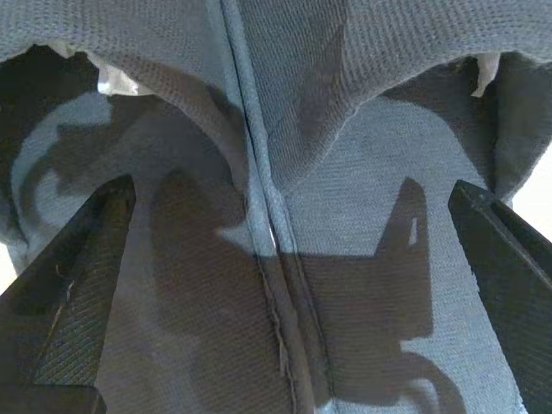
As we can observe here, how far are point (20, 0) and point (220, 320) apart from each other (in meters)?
0.095

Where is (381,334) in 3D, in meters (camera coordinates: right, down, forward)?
(0.032, 0.039, 0.129)

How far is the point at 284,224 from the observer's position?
0.128 meters

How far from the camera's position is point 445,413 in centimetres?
13.0

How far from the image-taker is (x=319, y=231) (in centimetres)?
13.1

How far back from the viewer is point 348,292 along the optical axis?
129 mm

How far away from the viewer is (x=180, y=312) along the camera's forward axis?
124mm

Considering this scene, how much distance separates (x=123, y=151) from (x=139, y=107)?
1.5cm

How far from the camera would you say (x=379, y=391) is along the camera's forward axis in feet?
0.422

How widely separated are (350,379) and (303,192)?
6.0 cm

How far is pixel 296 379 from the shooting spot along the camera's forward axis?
0.403 feet

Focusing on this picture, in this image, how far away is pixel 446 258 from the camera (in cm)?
13.2

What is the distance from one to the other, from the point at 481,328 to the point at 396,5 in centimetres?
9.8

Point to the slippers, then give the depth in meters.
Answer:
(263, 132), 0.132 meters

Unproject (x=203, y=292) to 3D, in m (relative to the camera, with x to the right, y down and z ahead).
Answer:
(-0.022, 0.026, 0.124)
